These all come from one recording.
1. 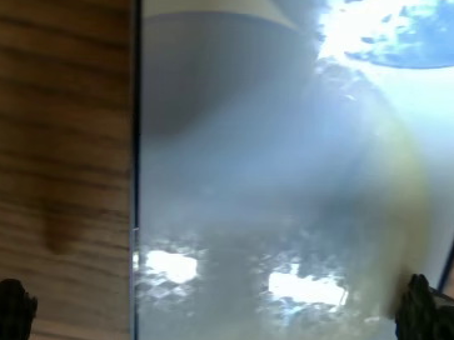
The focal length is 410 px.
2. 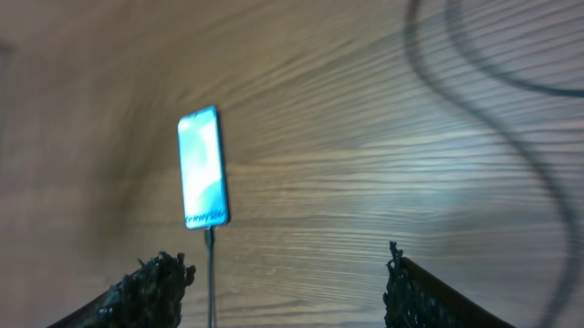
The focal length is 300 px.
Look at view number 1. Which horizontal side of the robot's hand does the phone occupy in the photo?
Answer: right
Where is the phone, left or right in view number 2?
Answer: left
